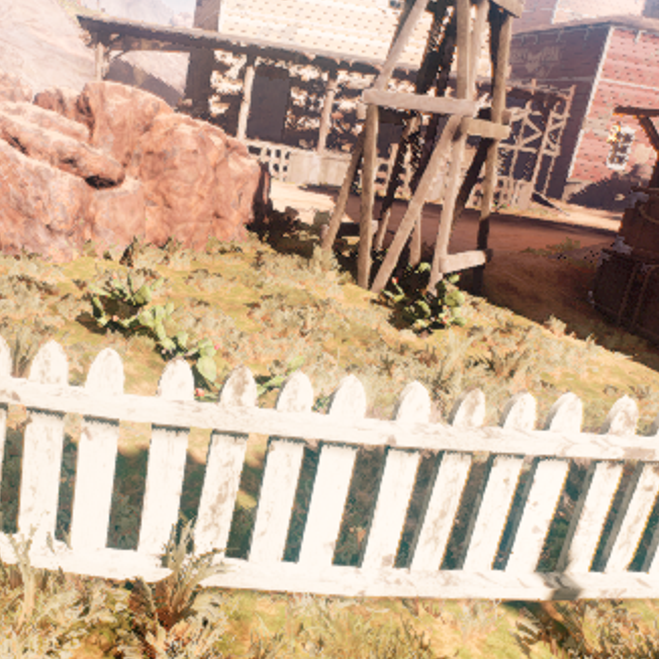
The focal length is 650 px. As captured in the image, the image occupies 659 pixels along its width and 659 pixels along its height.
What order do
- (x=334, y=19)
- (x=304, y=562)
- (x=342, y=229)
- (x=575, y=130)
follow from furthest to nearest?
(x=575, y=130), (x=334, y=19), (x=342, y=229), (x=304, y=562)

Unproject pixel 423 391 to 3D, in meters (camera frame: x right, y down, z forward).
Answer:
(0.36, 0.24, 2.82)

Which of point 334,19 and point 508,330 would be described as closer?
point 508,330

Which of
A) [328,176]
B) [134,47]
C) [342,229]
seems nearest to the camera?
[342,229]

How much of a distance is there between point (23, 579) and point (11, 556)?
0.88 ft

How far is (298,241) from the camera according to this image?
405 inches

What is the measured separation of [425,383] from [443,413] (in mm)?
505

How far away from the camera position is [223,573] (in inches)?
107

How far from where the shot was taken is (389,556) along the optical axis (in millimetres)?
3080

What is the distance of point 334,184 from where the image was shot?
19680 millimetres

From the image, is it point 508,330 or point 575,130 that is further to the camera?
point 575,130

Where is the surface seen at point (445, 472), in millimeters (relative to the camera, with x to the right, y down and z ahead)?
(471, 602, 2991)

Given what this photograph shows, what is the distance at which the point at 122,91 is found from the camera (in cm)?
770

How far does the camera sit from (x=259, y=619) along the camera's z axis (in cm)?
279

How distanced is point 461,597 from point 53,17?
35.6 m

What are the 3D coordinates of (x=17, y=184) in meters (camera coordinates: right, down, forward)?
(-3.49, -1.61, 6.64)

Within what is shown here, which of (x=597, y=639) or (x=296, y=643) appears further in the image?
(x=597, y=639)

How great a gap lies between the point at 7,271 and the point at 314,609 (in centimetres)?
505

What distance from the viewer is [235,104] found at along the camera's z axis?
2162 centimetres

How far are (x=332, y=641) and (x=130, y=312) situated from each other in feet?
12.0

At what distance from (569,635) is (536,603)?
0.69 ft

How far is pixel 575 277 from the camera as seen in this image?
10845 mm

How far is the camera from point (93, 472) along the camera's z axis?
8.51ft
